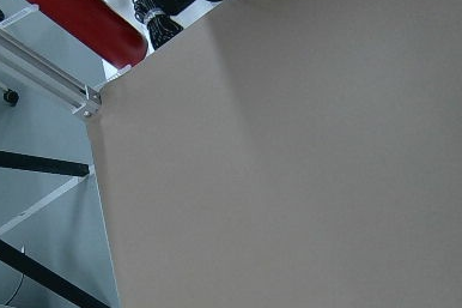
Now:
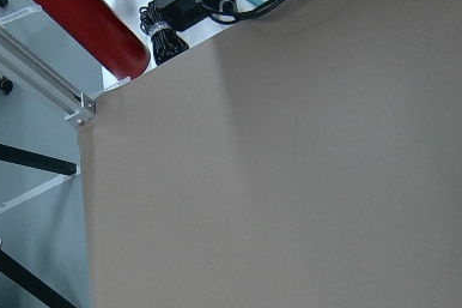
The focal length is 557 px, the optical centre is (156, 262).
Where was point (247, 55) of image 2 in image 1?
[240, 28]
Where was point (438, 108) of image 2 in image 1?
[432, 52]
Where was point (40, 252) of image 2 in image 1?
[63, 253]
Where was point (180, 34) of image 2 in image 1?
[174, 17]
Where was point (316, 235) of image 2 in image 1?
[326, 191]
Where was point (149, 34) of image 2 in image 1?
[144, 22]
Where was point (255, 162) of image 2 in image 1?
[260, 129]
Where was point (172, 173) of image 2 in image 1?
[181, 151]
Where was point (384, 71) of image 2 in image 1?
[375, 24]
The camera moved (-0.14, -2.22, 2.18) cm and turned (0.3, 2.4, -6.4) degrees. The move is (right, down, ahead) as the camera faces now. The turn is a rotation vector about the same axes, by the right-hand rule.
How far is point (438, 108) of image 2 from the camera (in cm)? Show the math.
In image 1: (432, 52)
Lens distortion: small
Without the rotation = (432, 52) rotated by (-0.3, -2.4, 6.4) degrees = (424, 90)
Parallax in y = 90 - 108 = -18 px
Pixels from centre = 90 - 262 = -172 px
Depth = (focal length · move down - pixels from centre · move ahead) / parallax = (557 · (-2.22) - (-172) · 2.18) / (-18) = (-1236.54 - (-374.96)) / (-18) = -861.58 / (-18) = 47.9 cm
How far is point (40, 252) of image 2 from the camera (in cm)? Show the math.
In image 1: (63, 253)
Lens distortion: small
Without the rotation = (63, 253) rotated by (-0.3, -2.4, 6.4) degrees = (40, 244)
Parallax in y = 244 - 252 = -8 px, too small to triangulate
Depth ≈ 183.8 cm
